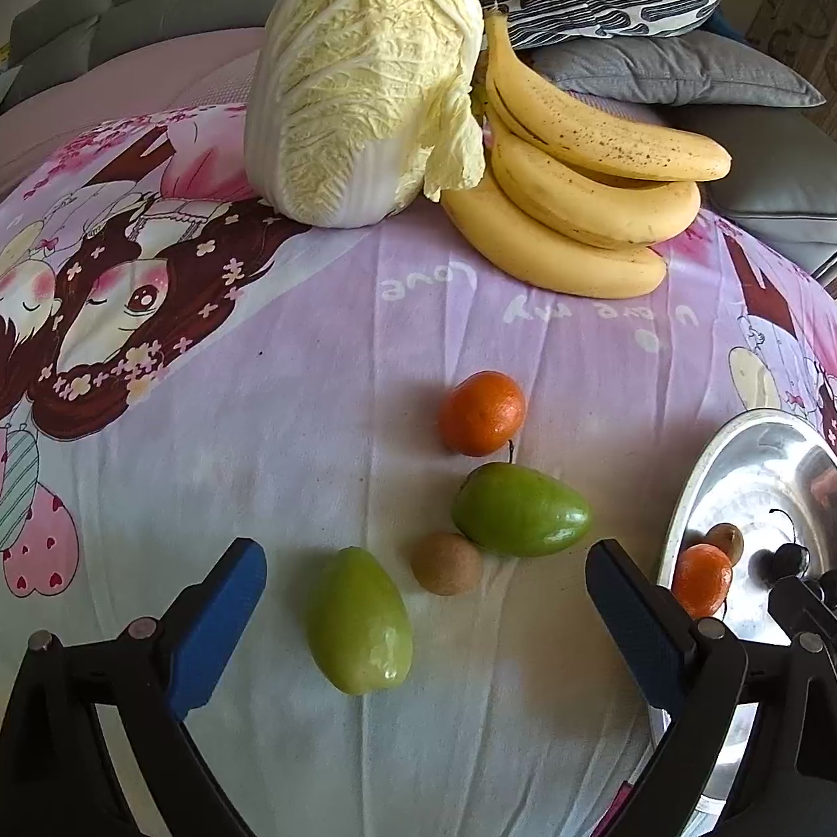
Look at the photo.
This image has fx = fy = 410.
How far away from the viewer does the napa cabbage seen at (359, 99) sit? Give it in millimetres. In this image, the depth of the napa cabbage seen at (359, 99) is roughly 122 millimetres.
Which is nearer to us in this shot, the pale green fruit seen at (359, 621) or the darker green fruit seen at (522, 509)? Of the pale green fruit seen at (359, 621) and the darker green fruit seen at (522, 509), the shallower in depth is the pale green fruit.
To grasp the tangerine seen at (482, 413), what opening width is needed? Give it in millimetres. Measured across, the tangerine seen at (482, 413) comes to 30 millimetres.
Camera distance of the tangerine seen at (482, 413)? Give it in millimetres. In this image, the depth of the tangerine seen at (482, 413) is roughly 155 millimetres.
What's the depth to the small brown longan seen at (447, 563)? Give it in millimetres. The photo places the small brown longan seen at (447, 563) at a depth of 144 millimetres.
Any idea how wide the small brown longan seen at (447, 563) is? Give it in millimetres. The estimated width of the small brown longan seen at (447, 563) is 27 millimetres.
